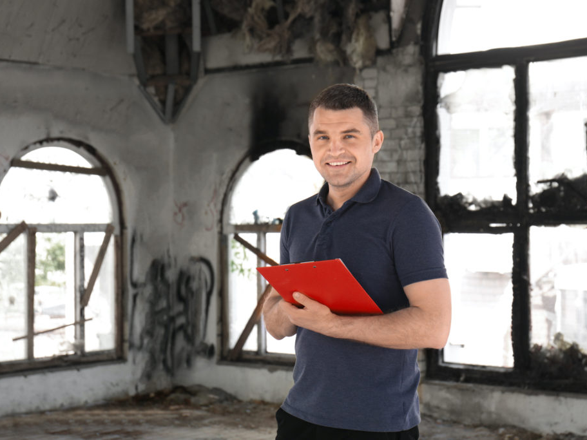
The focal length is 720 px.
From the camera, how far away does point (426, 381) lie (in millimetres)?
6351

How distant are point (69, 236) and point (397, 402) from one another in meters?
5.72

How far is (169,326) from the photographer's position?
7697mm

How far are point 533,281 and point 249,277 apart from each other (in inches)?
114

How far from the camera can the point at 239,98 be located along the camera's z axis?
24.5 ft

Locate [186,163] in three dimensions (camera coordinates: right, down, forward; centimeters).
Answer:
(-114, -61, 774)

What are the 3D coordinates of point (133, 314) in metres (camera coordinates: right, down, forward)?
(-1.65, 0.98, 7.50)

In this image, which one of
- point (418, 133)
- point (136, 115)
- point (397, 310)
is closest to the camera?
point (397, 310)

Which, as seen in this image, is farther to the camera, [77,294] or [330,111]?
[77,294]

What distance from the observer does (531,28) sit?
6.03 meters

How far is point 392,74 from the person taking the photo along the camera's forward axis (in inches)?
253

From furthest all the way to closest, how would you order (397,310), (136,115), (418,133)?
1. (136,115)
2. (418,133)
3. (397,310)

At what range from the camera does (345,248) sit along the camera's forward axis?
2.08m

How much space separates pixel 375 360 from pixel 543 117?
458 cm

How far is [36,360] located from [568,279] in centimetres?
487

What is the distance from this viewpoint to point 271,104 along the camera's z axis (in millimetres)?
7298

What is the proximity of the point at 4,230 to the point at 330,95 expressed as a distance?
5.26 metres

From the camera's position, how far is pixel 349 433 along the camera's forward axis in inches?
79.6

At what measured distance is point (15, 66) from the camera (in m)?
6.69

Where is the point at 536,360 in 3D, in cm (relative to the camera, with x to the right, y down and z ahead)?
(203, 117, 599)

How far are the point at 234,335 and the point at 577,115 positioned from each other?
3986 millimetres

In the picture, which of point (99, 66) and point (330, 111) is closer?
point (330, 111)

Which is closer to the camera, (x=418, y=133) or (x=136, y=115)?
(x=418, y=133)
